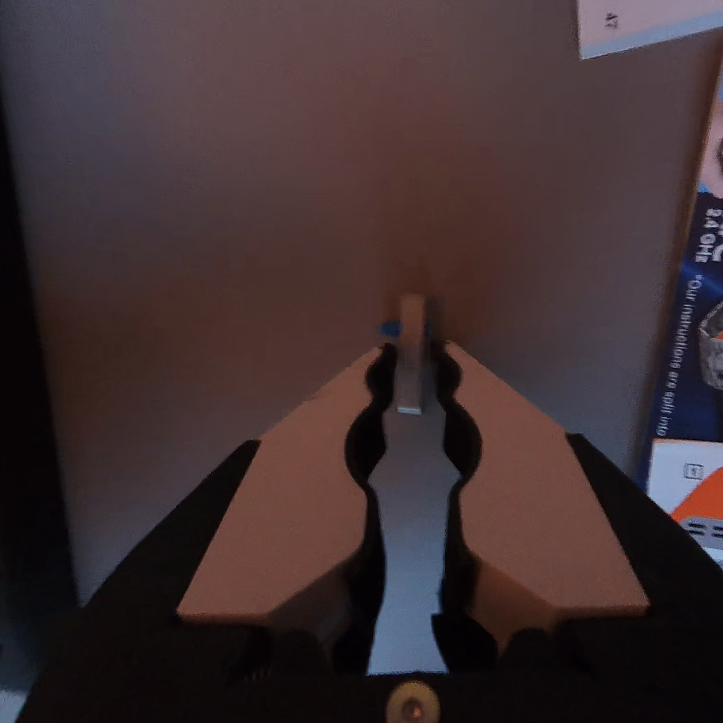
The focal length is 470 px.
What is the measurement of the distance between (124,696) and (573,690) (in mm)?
52

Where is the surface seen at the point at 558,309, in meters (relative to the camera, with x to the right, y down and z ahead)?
(0.062, -0.016, 0.138)

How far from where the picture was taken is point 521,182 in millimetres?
140

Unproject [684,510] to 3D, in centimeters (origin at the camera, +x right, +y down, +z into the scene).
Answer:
(9.8, 4.5, 12.6)

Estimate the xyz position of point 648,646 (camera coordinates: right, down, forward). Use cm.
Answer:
(3.7, 3.7, 5.3)

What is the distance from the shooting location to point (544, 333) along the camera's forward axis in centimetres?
14.0

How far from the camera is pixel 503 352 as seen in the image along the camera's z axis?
146 mm

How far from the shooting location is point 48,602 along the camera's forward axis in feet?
0.718

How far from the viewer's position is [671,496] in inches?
5.01

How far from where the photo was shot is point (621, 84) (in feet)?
0.417

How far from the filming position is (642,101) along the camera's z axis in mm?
125

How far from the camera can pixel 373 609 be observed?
0.550ft

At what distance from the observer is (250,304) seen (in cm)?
18.0
